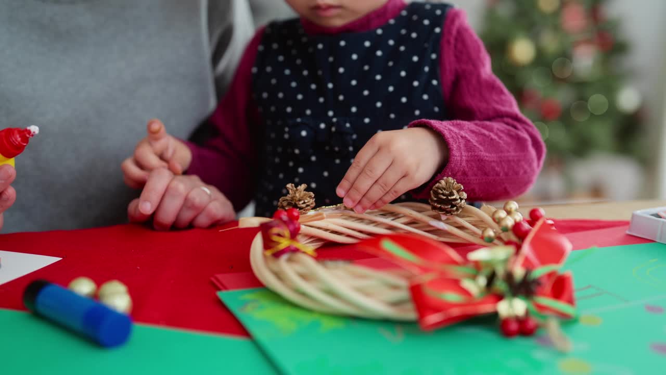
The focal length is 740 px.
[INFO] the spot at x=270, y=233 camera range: 61 cm.
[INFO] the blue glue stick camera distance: 54 cm.
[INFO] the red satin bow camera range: 54 cm.
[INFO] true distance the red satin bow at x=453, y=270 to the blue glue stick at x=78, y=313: 28 cm.
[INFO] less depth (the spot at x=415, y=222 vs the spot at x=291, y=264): The spot at x=291, y=264.
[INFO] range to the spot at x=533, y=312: 54 cm.
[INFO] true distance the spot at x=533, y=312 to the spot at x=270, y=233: 22 cm.
